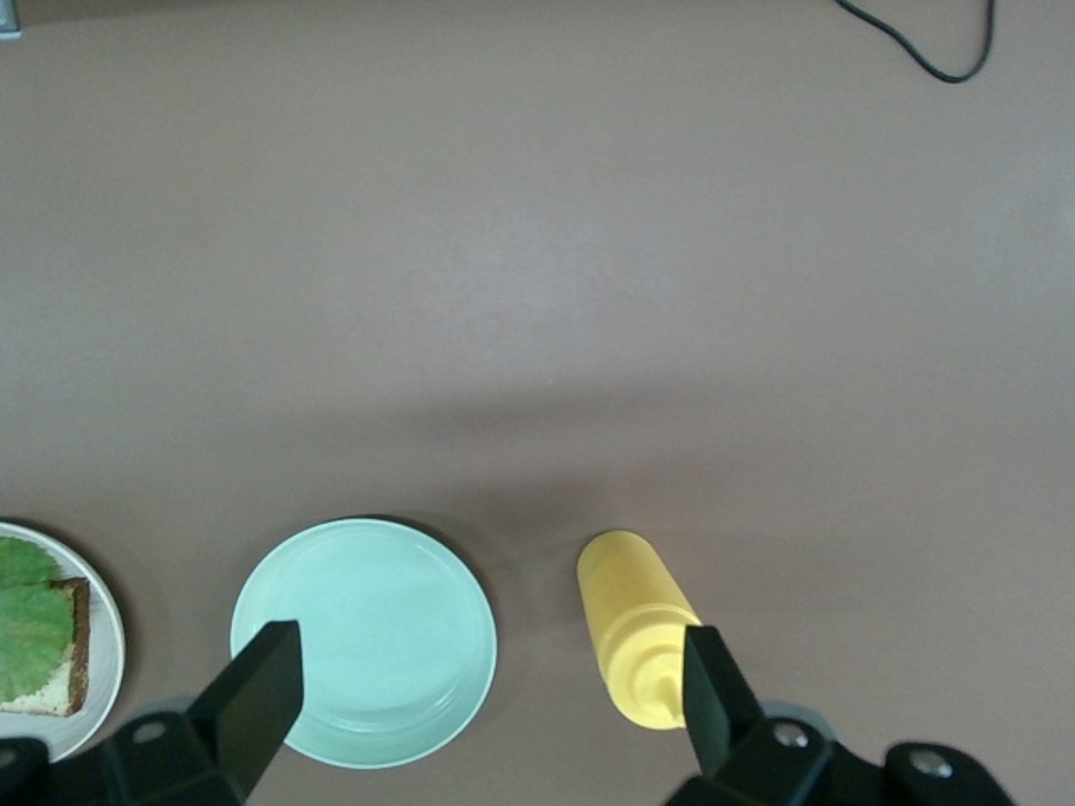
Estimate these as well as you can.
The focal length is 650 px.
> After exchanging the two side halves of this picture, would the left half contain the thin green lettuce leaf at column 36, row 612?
no
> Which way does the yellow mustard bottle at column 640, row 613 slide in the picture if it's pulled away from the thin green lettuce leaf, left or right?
right
